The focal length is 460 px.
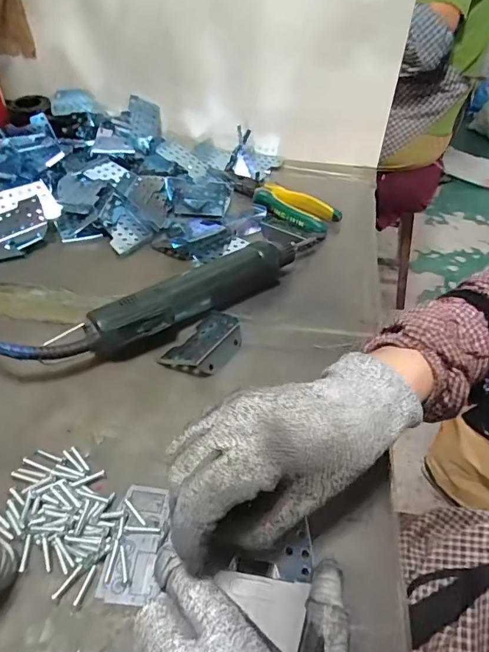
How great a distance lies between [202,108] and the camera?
642 mm

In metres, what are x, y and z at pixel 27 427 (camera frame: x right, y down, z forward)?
(-0.162, 0.076, 0.347)

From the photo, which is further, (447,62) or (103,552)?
(447,62)

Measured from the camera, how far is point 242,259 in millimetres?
437

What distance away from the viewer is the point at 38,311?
1.404 ft

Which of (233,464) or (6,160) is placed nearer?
(233,464)

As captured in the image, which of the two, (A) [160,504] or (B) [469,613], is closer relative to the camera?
(A) [160,504]

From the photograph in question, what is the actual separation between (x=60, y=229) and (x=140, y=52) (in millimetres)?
278

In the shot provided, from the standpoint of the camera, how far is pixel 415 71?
0.968m

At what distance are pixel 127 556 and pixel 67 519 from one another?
0.149 feet

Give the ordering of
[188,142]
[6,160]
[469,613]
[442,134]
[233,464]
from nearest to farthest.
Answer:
[233,464]
[469,613]
[6,160]
[188,142]
[442,134]

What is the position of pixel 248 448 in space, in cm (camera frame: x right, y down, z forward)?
(0.2, 5.7, 21.6)

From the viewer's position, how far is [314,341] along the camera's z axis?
40.7 cm

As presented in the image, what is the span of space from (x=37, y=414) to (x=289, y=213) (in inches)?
13.55

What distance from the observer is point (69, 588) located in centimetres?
27.1

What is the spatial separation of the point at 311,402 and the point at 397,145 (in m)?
1.084

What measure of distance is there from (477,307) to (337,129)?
38.6 cm

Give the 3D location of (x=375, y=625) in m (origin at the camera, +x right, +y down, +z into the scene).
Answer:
(0.073, 0.166, 0.256)

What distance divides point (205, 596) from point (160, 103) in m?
0.624

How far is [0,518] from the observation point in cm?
29.6

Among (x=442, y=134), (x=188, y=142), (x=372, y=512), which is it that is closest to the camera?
(x=372, y=512)

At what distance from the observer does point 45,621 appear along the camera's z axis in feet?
0.854

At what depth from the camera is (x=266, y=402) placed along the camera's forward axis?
0.781 feet
